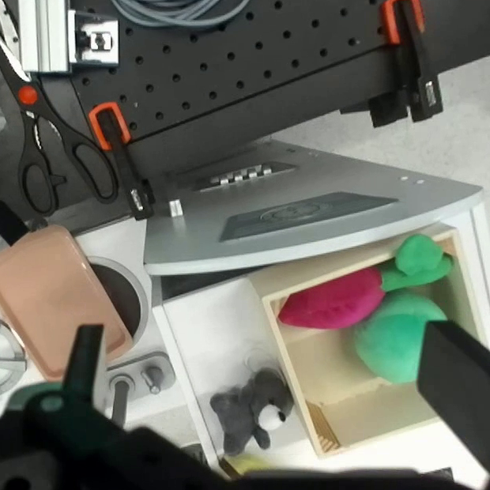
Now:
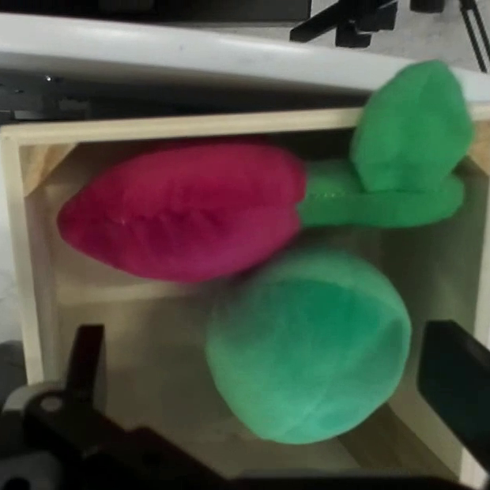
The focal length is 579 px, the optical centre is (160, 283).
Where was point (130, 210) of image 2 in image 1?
[312, 308]
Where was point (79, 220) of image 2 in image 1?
[289, 315]
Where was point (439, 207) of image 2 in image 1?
[441, 272]
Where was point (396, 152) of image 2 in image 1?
[414, 264]
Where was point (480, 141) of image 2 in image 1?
[447, 246]
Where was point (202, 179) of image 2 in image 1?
[339, 289]
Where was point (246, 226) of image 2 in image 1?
[362, 301]
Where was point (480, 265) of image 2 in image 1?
[464, 293]
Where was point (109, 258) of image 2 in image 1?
[305, 326]
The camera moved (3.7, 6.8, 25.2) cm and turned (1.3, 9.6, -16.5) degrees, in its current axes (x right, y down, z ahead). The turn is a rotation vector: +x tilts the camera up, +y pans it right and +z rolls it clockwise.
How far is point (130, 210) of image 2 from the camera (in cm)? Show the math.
In image 1: (312, 308)
Lens distortion: small
With the camera's turn undone = (312, 308) rotated by (-1.3, -9.6, 16.5) degrees = (199, 348)
Parallax in y = 348 - 210 = 138 px
Pixels from centre = 348 - 283 = 65 px
Depth = (focal length * move down - pixels from centre * move ahead) / parallax = (579 * 6.8 - 65 * 25.2) / 138 = (3937.2 - 1638) / 138 = 2299.2 / 138 = 16.7 cm
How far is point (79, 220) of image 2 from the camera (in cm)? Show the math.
In image 1: (289, 315)
Lens distortion: small
With the camera's turn undone = (289, 315) rotated by (-1.3, -9.6, 16.5) degrees = (176, 348)
Parallax in y = 348 - 220 = 128 px
Pixels from centre = 348 - 283 = 65 px
Depth = (focal length * move down - pixels from centre * move ahead) / parallax = (579 * 6.8 - 65 * 25.2) / 128 = (3937.2 - 1638) / 128 = 2299.2 / 128 = 18.0 cm
